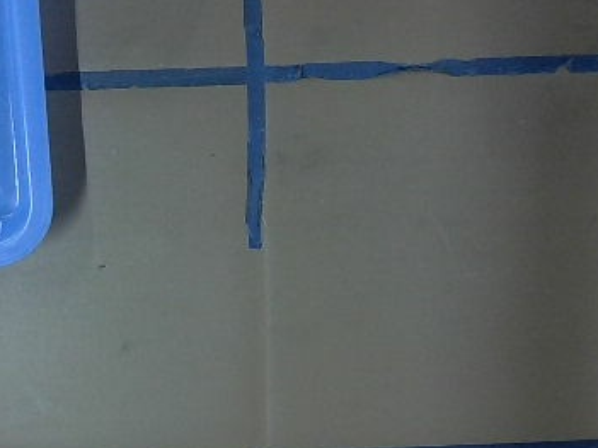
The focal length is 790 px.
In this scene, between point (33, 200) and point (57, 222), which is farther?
point (57, 222)

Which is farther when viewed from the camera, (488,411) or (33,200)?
(488,411)

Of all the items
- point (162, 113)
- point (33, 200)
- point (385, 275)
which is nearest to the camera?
point (33, 200)

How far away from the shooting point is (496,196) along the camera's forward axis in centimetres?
48.2

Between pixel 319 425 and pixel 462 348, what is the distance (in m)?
0.101

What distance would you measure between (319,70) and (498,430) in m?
0.254

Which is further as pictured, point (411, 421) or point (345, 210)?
point (411, 421)

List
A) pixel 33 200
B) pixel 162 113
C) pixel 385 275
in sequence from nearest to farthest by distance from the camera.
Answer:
pixel 33 200 → pixel 162 113 → pixel 385 275

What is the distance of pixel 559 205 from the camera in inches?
19.18

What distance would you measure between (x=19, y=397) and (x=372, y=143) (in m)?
0.265

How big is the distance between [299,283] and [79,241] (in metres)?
0.134

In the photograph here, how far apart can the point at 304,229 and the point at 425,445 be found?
6.39 inches

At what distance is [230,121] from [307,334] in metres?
0.139

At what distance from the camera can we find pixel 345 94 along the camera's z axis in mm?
459

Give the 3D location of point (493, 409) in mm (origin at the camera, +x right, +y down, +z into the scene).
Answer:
(122, 117, 510)

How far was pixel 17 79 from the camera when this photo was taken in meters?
0.410

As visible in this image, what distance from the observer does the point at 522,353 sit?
505 mm

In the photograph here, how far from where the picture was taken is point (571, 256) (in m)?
0.495

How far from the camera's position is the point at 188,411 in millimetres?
488

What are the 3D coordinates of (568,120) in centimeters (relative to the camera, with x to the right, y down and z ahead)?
(15.7, -6.1, 47.7)

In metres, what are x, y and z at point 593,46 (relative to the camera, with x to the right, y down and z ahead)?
(0.169, -0.102, 0.470)

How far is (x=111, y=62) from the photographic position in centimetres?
44.0

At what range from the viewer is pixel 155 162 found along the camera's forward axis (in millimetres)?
453
